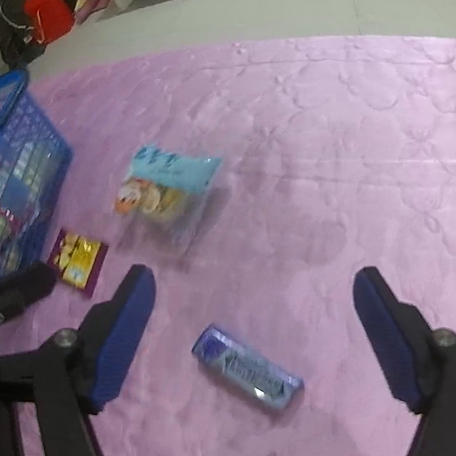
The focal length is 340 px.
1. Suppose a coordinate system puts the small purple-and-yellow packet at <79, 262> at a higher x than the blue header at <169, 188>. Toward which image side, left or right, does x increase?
left
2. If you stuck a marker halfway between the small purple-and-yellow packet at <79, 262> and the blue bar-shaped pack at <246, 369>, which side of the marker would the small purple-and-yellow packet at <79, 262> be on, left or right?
left
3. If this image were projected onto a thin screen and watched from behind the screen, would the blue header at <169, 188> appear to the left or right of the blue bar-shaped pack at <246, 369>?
right
